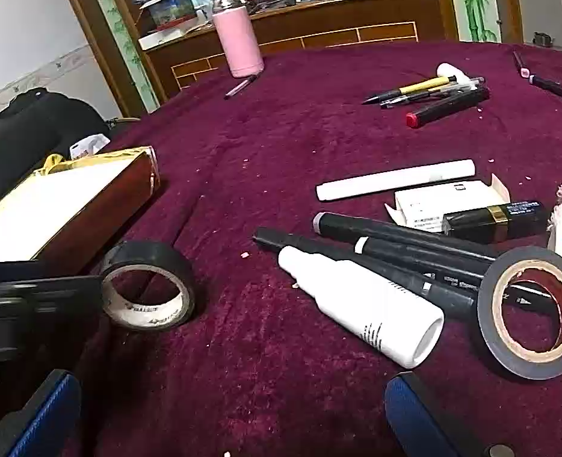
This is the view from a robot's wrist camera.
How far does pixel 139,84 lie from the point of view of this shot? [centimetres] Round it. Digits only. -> 168
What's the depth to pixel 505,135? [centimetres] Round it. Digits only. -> 30
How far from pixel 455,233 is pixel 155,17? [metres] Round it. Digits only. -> 1.46
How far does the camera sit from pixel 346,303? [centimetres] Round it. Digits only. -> 17
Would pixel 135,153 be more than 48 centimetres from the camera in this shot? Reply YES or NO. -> NO
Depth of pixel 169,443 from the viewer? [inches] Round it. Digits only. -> 6
